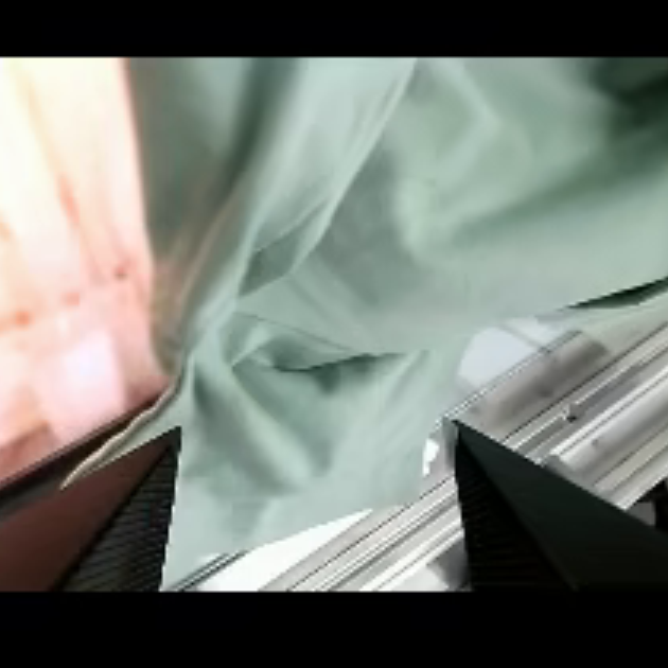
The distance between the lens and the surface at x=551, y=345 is 37 cm.
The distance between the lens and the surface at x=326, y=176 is 16 cm.
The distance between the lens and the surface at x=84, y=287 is 21 cm.
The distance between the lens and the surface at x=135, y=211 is 21 cm.
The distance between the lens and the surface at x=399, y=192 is 18 cm.
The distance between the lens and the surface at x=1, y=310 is 20 cm.
